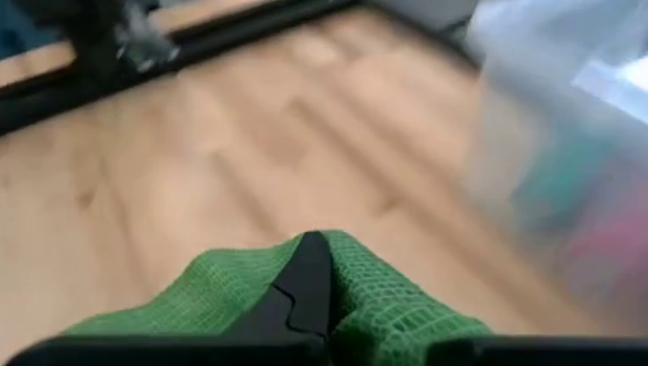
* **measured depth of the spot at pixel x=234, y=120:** 44.1 centimeters.
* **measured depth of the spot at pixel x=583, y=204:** 27.4 centimeters.
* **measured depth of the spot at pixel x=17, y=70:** 52.3 centimeters.
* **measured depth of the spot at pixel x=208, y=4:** 62.2 centimeters.
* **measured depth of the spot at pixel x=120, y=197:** 37.0 centimeters.
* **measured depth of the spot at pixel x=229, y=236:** 33.8 centimeters.
